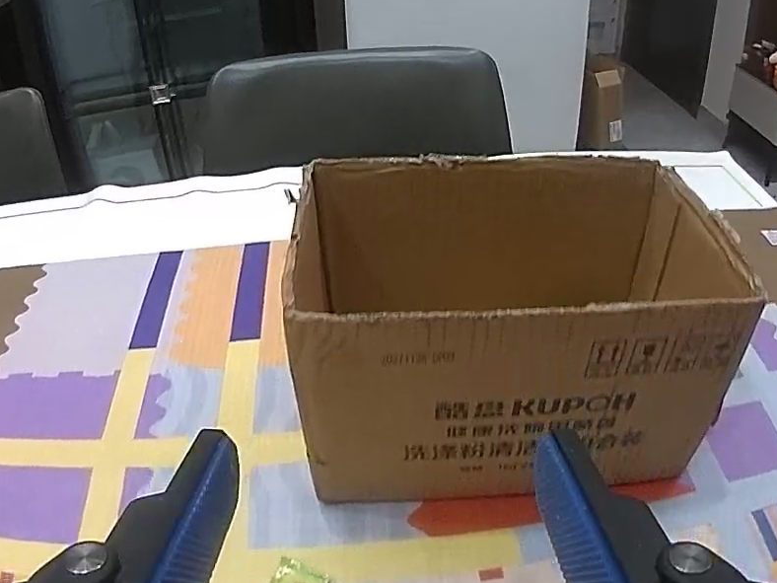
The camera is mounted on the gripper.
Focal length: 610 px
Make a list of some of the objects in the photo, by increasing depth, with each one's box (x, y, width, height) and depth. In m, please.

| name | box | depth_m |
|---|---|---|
| brown cardboard box | [282, 157, 481, 344] | 0.254 |
| dark gray chair | [203, 47, 309, 128] | 0.715 |
| brown cardboard box | [579, 55, 45, 94] | 1.531 |

